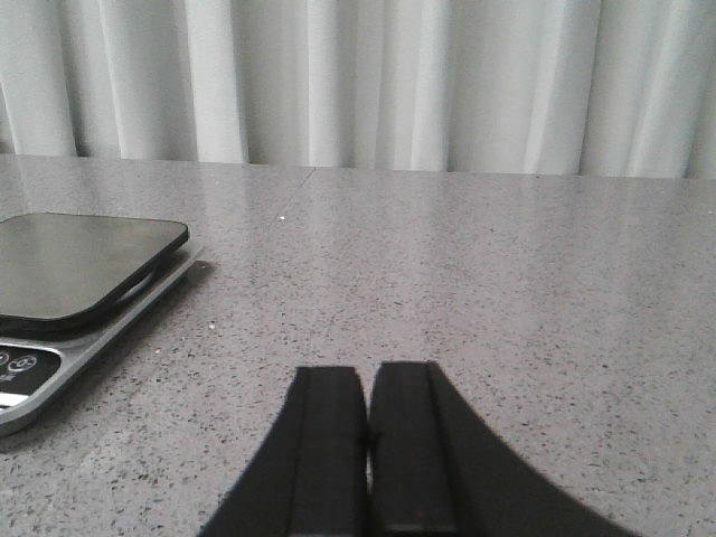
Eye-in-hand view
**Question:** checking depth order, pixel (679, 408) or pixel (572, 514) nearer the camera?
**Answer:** pixel (572, 514)

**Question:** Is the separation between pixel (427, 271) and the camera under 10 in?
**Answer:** no

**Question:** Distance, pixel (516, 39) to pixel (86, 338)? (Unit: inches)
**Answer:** 22.4 in

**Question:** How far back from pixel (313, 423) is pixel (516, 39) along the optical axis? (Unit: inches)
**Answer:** 22.0 in

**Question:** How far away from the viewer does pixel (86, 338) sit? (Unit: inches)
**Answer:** 11.1 in

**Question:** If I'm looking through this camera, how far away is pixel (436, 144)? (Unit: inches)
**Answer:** 27.2 in

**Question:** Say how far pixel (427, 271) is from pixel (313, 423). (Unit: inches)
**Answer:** 13.2 in

